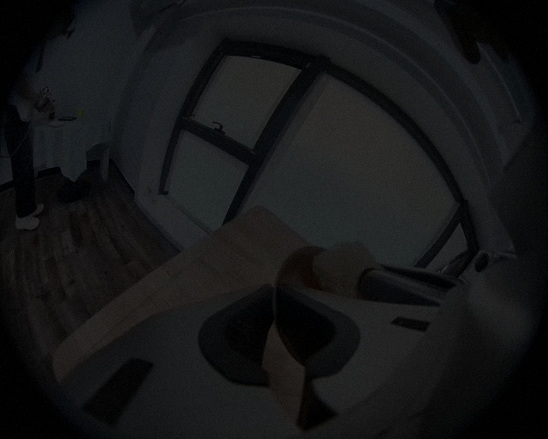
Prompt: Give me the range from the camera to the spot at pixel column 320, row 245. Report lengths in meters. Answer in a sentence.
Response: The image puts the spot at pixel column 320, row 245 at a depth of 0.972 meters.

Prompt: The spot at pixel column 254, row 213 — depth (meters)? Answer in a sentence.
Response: The camera sees the spot at pixel column 254, row 213 at a depth of 0.538 meters.

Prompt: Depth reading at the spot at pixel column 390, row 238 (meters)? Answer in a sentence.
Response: From the viewpoint of this photo, the spot at pixel column 390, row 238 is 0.809 meters away.

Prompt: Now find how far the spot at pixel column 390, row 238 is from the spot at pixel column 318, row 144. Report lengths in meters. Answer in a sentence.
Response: The estimated distance from the spot at pixel column 390, row 238 to the spot at pixel column 318, row 144 is 0.909 meters.

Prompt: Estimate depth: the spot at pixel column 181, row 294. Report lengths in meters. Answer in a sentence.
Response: The spot at pixel column 181, row 294 is at a depth of 0.168 meters.

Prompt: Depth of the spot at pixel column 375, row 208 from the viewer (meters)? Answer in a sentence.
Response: The distance between the lens and the spot at pixel column 375, row 208 is 0.788 meters.

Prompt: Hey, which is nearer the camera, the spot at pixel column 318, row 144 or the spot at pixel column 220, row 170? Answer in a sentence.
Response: Between the spot at pixel column 220, row 170 and the spot at pixel column 318, row 144, the nearer to the camera turns out to be the spot at pixel column 318, row 144.

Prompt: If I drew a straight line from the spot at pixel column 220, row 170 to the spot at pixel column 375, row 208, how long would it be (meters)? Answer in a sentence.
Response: Between the spot at pixel column 220, row 170 and the spot at pixel column 375, row 208, the distance is 1.210 meters.

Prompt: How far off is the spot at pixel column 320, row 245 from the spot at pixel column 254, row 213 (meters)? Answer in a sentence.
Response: The actual distance between the spot at pixel column 254, row 213 and the spot at pixel column 320, row 245 is close to 0.673 meters.

